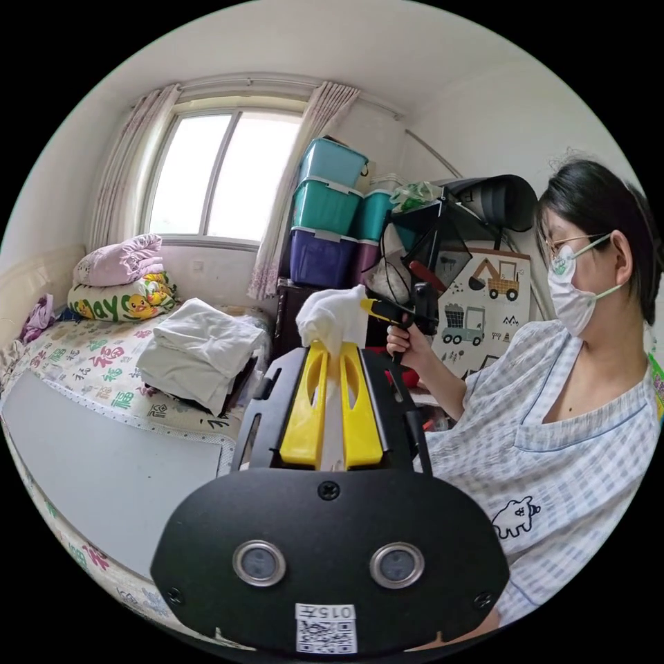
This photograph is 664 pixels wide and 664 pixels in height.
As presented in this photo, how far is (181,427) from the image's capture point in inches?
25.56

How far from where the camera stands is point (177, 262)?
1.728m

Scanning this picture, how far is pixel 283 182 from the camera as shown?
1.559m

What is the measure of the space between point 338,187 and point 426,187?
26.92 inches

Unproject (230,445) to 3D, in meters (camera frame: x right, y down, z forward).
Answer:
(-0.418, 0.431, 0.651)

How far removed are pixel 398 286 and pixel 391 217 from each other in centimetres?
54.9

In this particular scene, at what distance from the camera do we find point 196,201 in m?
1.722

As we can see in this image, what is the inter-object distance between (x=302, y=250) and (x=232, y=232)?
4.393 ft

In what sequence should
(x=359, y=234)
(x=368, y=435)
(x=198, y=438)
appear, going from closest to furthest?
(x=368, y=435)
(x=198, y=438)
(x=359, y=234)

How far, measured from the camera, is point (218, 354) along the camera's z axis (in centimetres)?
79.7

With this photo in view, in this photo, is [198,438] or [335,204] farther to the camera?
[335,204]

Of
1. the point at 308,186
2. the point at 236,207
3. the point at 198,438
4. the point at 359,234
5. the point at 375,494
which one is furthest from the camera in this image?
the point at 236,207

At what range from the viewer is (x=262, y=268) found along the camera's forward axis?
186.6 centimetres

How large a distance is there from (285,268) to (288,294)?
0.528m

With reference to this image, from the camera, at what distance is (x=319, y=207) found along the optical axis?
4.291 feet

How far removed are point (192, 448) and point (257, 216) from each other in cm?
243.0

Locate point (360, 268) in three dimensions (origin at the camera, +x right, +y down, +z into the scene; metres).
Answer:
(0.214, -0.578, 1.530)

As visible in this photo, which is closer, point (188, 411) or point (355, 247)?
point (188, 411)

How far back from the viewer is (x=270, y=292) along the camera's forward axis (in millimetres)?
1935

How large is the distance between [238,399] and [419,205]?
5.022ft

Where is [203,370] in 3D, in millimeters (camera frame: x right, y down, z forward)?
(-594, 145, 762)

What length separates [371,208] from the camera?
135.9 cm
